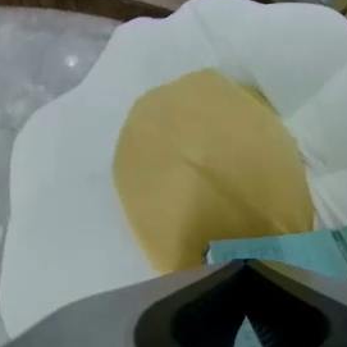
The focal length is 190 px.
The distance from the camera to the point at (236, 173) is 265 mm.
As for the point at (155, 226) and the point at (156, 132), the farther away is the point at (156, 132).
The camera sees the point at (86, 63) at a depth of 559 mm.
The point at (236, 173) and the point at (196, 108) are 122 mm apart.
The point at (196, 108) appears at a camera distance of 299 mm.
